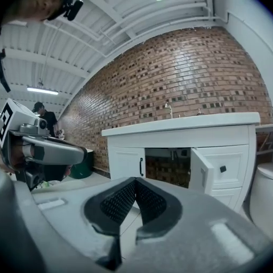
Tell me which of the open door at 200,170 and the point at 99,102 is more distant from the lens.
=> the point at 99,102
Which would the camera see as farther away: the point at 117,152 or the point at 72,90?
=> the point at 72,90
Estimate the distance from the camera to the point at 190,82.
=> 2.3 feet
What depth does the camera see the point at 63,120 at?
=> 10.6 feet
